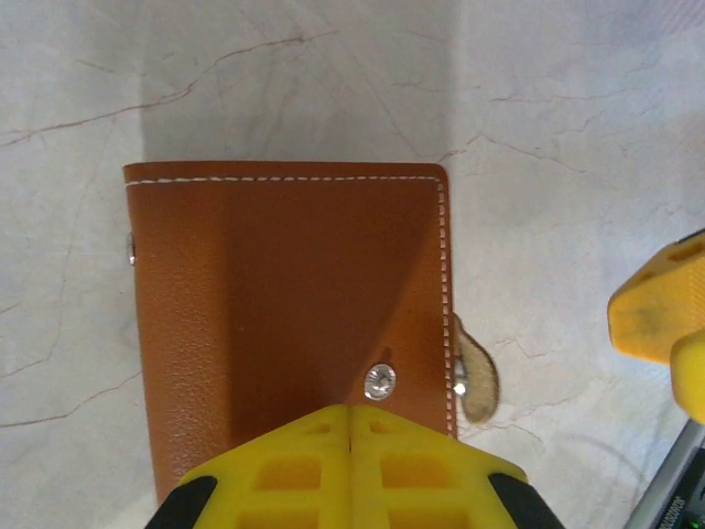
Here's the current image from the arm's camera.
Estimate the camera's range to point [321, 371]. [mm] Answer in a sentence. The depth is 95 mm.
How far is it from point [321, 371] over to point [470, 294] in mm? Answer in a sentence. It comes to 89 mm.
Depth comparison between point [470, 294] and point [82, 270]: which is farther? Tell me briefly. Probably point [470, 294].
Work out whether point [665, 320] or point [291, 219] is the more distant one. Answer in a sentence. Point [665, 320] is further.
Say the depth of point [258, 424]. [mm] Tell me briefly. Close to 88 mm.
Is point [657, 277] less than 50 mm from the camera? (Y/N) N
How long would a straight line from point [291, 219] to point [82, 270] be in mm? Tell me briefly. Best guess: 43 mm.
